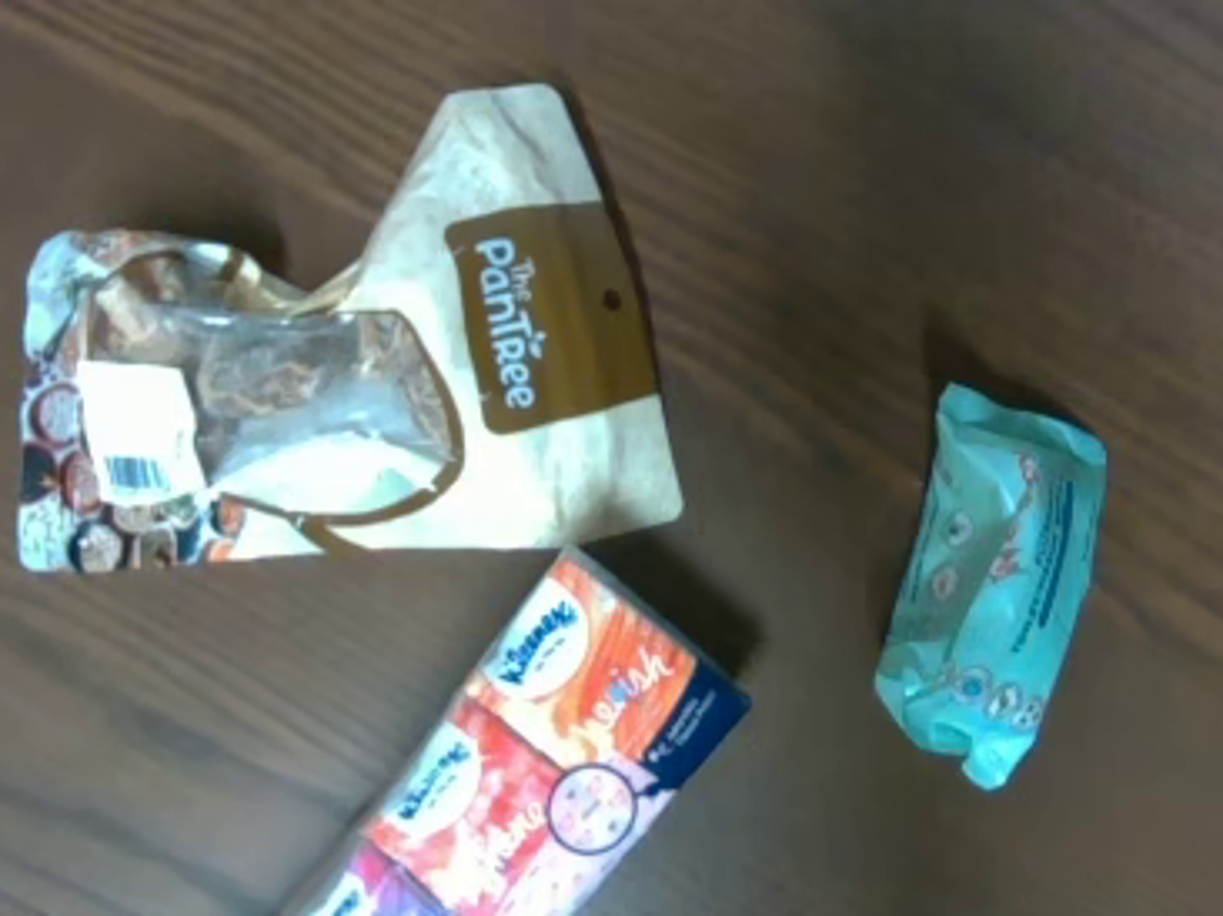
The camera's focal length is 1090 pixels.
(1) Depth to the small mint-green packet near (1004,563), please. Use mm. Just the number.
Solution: 340
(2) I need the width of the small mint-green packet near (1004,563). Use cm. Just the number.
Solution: 6
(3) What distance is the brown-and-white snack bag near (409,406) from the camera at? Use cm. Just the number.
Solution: 36
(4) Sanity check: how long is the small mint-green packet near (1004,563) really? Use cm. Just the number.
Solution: 11
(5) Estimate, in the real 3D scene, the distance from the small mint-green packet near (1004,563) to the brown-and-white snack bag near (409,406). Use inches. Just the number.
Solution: 8
